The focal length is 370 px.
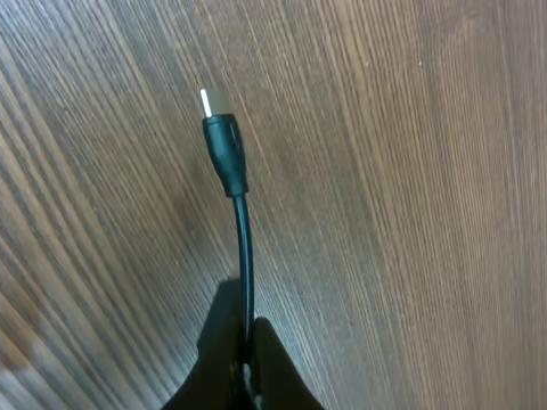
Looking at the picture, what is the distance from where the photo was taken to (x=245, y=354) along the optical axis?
84mm

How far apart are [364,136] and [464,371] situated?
21.0 centimetres

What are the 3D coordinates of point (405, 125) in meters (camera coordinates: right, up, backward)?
(0.068, 0.041, -0.198)

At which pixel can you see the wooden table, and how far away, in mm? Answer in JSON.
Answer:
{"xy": [431, 172], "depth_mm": 215}

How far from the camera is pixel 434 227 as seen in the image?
0.23 m

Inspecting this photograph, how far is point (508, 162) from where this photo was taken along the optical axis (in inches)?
9.48

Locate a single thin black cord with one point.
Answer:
(243, 234)

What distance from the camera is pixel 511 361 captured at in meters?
0.31

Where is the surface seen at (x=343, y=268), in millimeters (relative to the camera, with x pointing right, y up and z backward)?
(38, -35, -207)

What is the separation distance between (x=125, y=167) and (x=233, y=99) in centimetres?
5.3

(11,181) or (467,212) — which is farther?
(467,212)

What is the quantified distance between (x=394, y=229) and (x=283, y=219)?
0.07m

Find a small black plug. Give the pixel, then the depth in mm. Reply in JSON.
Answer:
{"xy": [227, 154], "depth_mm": 97}

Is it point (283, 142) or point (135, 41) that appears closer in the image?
point (135, 41)

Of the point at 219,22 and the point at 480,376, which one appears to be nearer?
the point at 219,22

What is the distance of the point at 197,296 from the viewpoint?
173 mm

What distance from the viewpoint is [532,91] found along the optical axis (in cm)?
23.3

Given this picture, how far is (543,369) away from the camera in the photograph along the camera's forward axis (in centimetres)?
33.4

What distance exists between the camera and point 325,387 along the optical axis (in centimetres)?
22.7

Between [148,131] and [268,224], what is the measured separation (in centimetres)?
7.0
